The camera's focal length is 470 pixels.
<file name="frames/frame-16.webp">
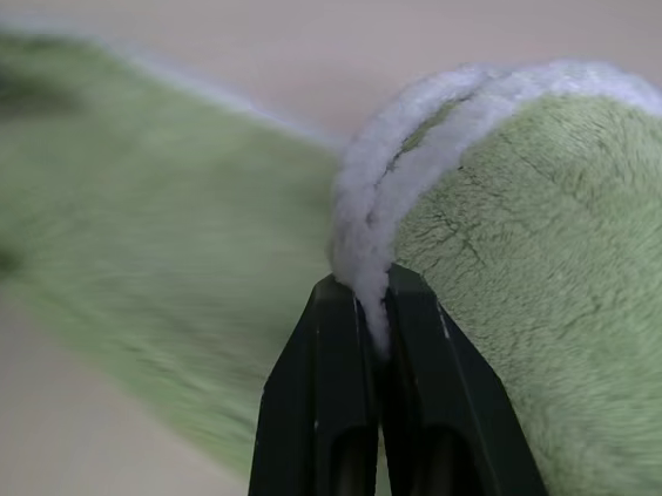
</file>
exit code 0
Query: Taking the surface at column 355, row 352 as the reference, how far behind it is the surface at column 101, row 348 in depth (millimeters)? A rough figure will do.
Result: Approx. 77 mm.
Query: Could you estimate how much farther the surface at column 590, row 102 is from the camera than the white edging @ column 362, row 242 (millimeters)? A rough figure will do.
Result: Approx. 21 mm.
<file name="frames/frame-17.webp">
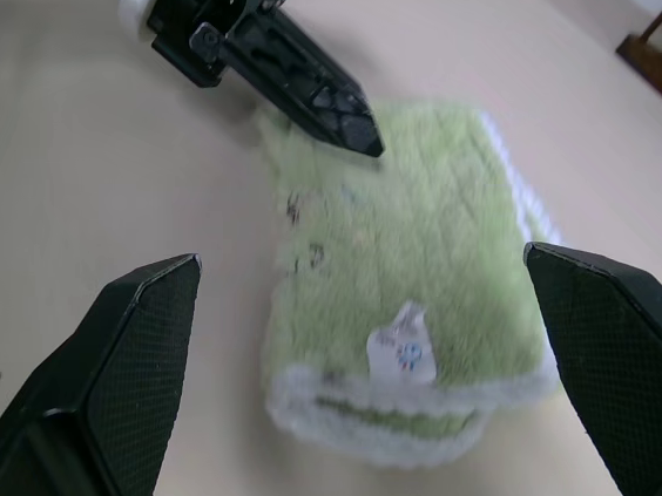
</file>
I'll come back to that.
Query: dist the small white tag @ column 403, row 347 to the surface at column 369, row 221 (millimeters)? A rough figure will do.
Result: Approx. 57 mm.
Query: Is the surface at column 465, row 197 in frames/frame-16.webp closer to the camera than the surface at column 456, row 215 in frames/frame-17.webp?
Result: Yes.
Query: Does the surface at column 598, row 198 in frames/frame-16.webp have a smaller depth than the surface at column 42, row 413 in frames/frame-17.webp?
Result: No.
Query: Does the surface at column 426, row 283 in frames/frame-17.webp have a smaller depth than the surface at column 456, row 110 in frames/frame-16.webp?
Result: No.
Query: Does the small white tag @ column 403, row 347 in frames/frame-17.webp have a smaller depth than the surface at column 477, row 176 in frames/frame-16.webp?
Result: No.
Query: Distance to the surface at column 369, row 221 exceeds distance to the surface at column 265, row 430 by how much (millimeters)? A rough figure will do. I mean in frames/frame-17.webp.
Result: Approx. 42 mm.
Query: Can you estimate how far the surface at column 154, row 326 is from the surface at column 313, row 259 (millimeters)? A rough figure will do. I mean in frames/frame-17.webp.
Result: Approx. 102 mm.
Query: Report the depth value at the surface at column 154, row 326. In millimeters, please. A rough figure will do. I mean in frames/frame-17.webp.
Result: Approx. 77 mm.
